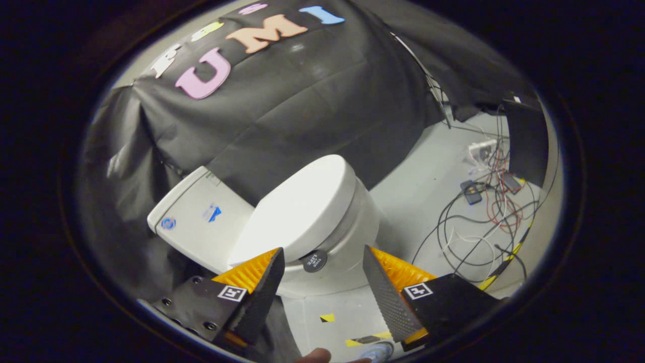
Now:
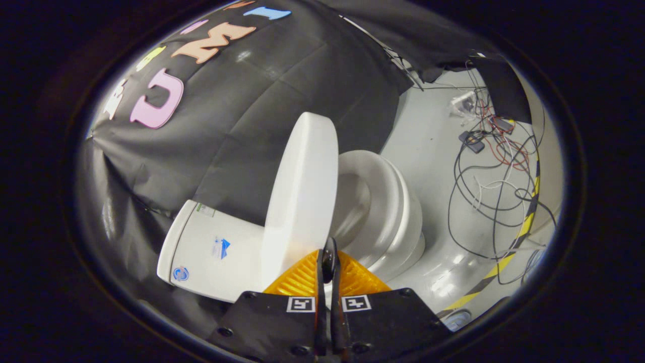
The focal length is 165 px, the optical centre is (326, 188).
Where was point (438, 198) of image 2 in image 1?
[415, 235]
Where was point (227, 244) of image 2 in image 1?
[218, 212]
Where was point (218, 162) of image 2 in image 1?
[238, 143]
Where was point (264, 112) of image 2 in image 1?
[291, 113]
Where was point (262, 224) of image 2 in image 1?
[254, 206]
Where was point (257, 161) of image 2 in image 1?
[270, 153]
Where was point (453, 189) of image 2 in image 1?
[432, 231]
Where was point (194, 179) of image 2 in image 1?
[214, 150]
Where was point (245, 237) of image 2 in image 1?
[236, 212]
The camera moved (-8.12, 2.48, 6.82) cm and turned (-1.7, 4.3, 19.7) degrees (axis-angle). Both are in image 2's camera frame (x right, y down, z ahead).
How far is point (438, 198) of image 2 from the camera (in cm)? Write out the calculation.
In image 1: (415, 235)
Lens distortion: too large to triangulate
Depth ≈ 53.8 cm
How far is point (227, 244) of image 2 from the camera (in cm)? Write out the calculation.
In image 1: (218, 212)
Lens distortion: too large to triangulate
Depth ≈ 38.2 cm
